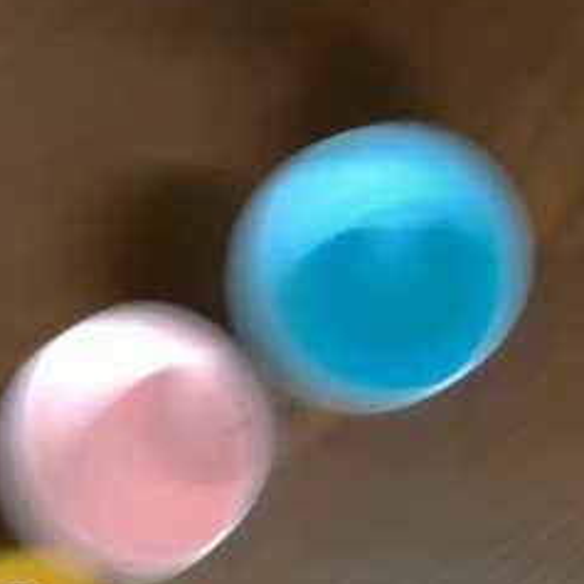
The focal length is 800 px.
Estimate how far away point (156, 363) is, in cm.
23.6
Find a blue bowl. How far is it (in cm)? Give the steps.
Location: (383, 245)
Opposite edges: (303, 152), (455, 379)
Apparent size = sqrt((455 - 303)^2 + (379 - 152)^2) = 273 px
Actual size: about 7.6 cm
Distance = focal length * actual size / apparent size = 800 * 7.6 / 273 = 22.3 cm
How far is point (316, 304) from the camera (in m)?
0.228
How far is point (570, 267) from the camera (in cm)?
29.1
